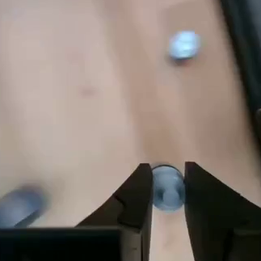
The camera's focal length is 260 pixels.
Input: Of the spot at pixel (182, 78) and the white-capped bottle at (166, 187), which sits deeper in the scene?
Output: The spot at pixel (182, 78)
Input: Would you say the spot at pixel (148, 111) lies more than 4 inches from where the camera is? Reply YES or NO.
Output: YES
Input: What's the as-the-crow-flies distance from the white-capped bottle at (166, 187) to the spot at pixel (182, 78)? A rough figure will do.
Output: 14 centimeters
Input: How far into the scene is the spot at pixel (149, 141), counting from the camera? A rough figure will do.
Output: 22 centimeters
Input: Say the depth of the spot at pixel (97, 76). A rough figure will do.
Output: 23 centimeters
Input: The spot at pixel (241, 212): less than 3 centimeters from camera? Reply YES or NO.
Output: NO
